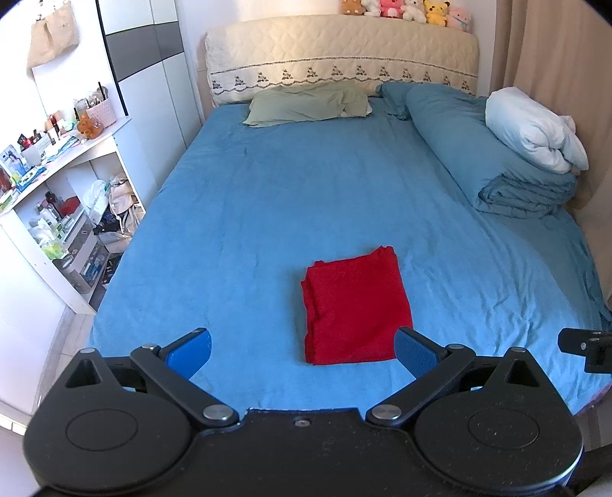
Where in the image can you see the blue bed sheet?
(268, 199)

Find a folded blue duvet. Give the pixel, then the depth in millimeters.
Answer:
(493,153), 688 millimeters

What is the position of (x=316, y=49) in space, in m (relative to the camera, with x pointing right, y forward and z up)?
(0.075, 1.330, 1.299)

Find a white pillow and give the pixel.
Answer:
(536, 130)

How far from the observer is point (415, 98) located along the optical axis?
3.740 feet

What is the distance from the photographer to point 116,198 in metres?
1.02

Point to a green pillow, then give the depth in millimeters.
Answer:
(310, 102), 1290 millimeters

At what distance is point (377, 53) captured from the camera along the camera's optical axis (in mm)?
1329

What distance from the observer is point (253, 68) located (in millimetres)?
1411

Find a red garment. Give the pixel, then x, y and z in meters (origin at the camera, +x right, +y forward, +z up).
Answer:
(354, 308), at (0.107, 0.588, -0.093)

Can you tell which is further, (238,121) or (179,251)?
(238,121)

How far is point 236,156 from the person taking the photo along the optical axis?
1.10 metres

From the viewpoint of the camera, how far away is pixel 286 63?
1399mm

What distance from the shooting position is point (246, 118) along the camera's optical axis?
1.38 meters

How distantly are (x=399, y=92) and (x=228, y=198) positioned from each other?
119.1 centimetres

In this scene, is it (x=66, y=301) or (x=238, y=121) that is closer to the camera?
(x=66, y=301)

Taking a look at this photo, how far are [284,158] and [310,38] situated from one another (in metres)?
0.96

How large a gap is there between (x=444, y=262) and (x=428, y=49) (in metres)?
1.55

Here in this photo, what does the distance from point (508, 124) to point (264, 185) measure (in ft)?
2.85

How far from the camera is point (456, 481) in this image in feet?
0.12

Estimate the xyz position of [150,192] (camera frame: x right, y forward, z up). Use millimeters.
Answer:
(-696, 1110, 328)

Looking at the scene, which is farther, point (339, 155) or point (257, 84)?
point (257, 84)
